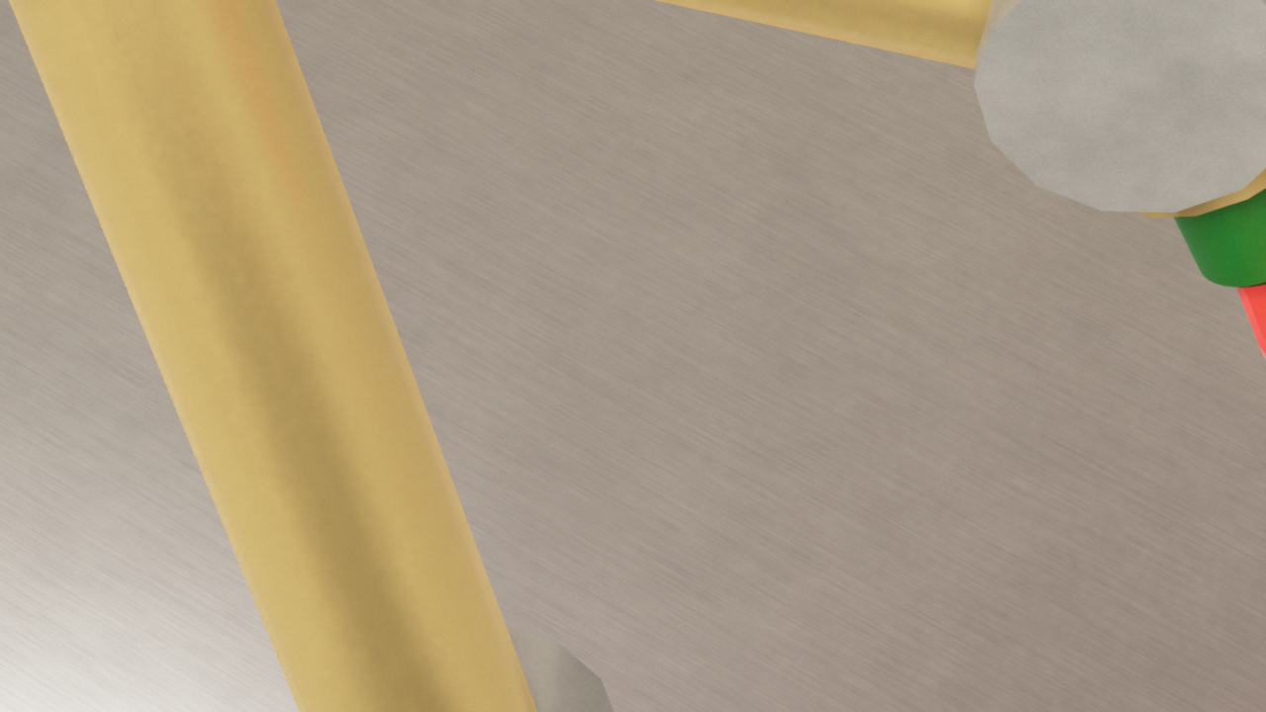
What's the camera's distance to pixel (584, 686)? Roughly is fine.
2.1 metres.
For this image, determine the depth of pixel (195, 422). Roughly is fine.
1.9 metres.
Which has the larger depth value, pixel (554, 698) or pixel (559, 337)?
Pixel (559, 337).
